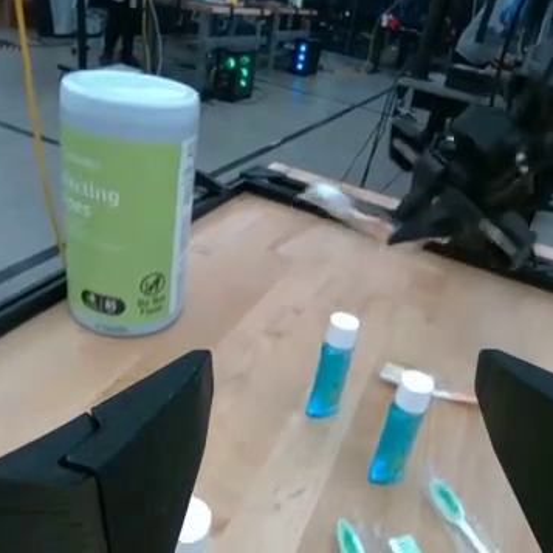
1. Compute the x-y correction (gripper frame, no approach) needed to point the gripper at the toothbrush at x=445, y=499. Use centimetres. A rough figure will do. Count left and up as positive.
(-10, -21)
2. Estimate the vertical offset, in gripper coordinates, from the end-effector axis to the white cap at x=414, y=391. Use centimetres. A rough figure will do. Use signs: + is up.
-13
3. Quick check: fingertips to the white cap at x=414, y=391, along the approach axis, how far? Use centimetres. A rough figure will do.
19
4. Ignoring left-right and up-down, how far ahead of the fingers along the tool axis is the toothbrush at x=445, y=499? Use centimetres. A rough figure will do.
19
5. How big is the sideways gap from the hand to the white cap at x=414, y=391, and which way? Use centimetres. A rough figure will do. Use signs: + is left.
-7
